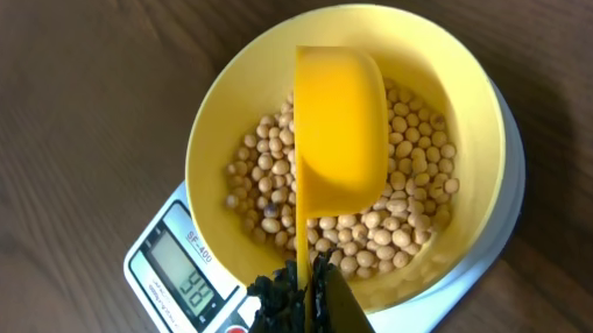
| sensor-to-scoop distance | 0.117 meters |
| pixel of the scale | column 161, row 246 |
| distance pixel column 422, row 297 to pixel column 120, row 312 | 0.191 meters |
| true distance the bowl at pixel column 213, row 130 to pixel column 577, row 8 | 0.208 meters |
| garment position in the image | not visible |
